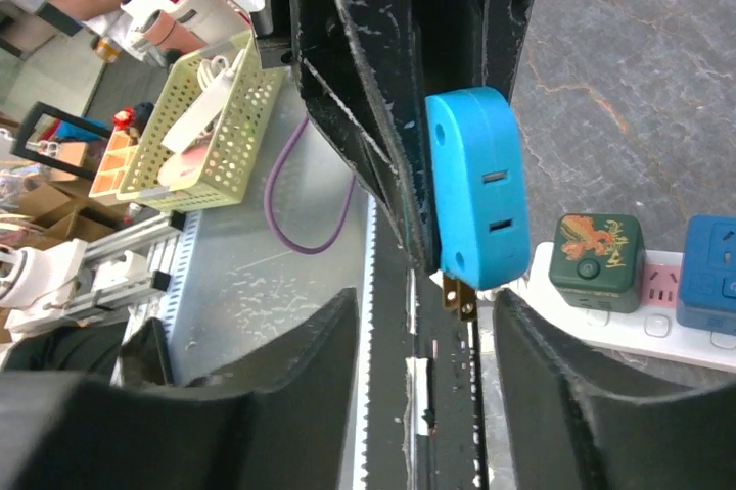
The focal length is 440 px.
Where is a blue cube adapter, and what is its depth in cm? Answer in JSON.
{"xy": [479, 193], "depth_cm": 10.9}
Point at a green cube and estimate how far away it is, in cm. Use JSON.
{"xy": [597, 260], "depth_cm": 29.8}
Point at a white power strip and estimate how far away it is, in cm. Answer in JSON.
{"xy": [645, 332], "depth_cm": 32.2}
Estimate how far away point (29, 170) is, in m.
2.14
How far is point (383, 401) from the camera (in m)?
0.43
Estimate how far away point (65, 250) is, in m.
0.78
